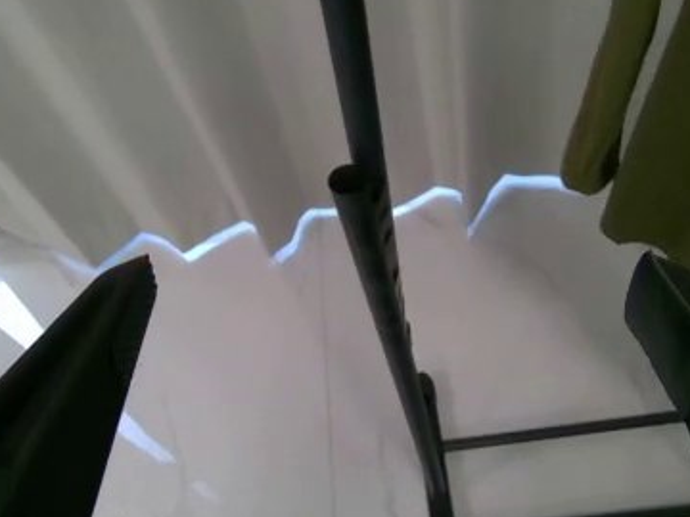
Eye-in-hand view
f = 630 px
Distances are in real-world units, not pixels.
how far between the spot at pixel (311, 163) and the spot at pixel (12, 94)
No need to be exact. roughly 21 inches
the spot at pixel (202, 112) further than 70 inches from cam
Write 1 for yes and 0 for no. 0
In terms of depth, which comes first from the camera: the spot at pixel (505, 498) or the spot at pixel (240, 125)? the spot at pixel (505, 498)
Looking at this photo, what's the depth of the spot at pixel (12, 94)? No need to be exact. roughly 41 inches
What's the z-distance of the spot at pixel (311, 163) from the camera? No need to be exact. roughly 49 inches
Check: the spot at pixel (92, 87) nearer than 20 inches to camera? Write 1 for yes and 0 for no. 0
